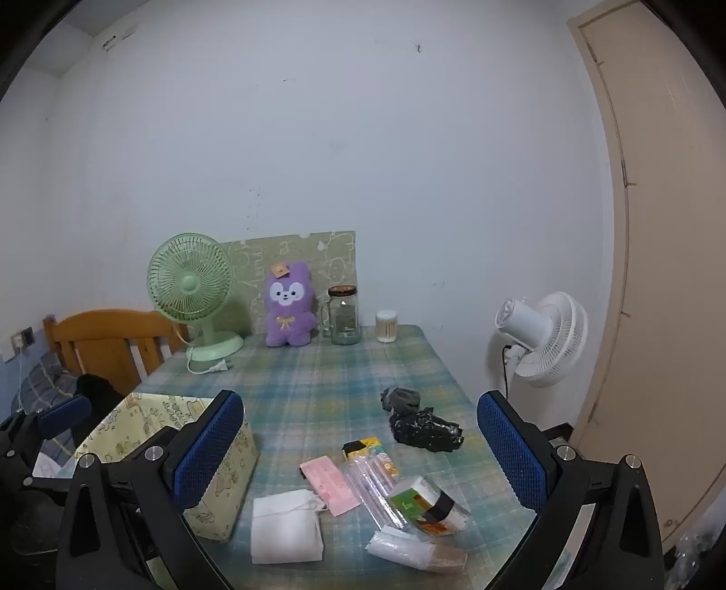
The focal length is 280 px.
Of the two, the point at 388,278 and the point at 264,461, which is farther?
the point at 388,278

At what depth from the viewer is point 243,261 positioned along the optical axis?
745mm

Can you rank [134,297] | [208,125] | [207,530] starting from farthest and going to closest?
[134,297] > [208,125] > [207,530]

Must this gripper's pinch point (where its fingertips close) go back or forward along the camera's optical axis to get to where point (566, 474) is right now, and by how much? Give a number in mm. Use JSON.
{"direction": "back", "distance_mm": 78}

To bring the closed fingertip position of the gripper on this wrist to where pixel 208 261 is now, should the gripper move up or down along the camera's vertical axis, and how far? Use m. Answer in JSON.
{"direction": "up", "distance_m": 0.155}

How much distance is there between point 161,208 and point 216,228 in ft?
0.737

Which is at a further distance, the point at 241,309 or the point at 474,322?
the point at 474,322

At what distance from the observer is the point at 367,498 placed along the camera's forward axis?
0.247m

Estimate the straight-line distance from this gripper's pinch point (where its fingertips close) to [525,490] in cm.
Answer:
8.6

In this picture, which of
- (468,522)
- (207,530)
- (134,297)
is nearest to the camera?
(207,530)

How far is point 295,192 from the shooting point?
2.300 feet

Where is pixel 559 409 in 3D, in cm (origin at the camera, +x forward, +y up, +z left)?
(102.6, -45.7, -94.4)

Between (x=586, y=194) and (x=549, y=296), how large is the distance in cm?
50.0

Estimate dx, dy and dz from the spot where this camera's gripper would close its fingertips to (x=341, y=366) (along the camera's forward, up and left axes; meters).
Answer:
(0.469, -0.080, 0.042)

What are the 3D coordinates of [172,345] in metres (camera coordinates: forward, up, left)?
(0.757, -0.104, 0.610)

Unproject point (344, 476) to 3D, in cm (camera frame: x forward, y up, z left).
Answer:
(29.8, -19.9, 2.0)

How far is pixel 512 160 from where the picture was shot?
701 mm

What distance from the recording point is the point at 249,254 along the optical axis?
74.1 cm

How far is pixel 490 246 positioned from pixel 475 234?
6.5cm

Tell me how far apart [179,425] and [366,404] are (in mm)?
306

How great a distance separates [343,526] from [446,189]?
80.7 centimetres

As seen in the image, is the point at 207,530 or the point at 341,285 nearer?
the point at 207,530

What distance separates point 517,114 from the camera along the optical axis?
647 millimetres

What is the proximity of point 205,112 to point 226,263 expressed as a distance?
0.521 metres

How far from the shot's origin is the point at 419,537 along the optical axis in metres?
0.214

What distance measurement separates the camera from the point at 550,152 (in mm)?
689

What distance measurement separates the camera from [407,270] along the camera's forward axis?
0.786 metres
